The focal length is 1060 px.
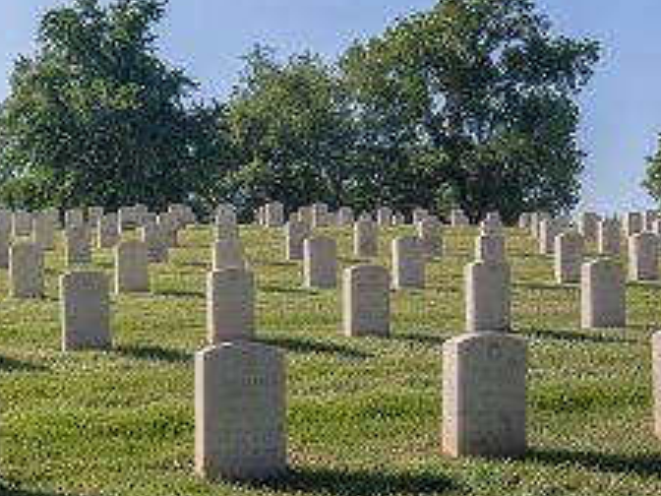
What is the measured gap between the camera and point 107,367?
996cm

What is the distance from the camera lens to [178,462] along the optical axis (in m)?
6.99

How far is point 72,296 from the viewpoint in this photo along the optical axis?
11.1m

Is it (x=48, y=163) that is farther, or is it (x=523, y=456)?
(x=48, y=163)

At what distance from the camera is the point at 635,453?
7.57 meters

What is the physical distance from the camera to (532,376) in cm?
1023

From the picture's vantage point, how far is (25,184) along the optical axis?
36.9 meters

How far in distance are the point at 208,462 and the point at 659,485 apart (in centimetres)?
259

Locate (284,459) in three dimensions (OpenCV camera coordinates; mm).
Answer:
(-308, 1301, 6811)

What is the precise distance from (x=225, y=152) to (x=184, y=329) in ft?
90.9

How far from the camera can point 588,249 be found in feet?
83.7

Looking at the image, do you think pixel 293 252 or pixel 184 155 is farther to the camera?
pixel 184 155

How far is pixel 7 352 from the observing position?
34.8ft

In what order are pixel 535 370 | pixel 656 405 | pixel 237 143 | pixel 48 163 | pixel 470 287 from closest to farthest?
pixel 656 405 → pixel 535 370 → pixel 470 287 → pixel 48 163 → pixel 237 143

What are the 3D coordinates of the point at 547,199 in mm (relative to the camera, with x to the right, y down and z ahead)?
(9376, -2278, 49827)

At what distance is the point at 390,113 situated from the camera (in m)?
51.1

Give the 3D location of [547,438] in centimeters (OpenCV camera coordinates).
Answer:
(149, 133, 813)

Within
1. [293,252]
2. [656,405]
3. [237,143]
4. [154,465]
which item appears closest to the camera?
[154,465]

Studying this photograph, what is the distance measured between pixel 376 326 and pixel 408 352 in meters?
1.28

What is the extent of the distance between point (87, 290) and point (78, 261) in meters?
9.40

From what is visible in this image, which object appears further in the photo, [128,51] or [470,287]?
[128,51]

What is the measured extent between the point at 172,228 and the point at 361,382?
1784 cm

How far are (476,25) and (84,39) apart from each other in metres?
19.3
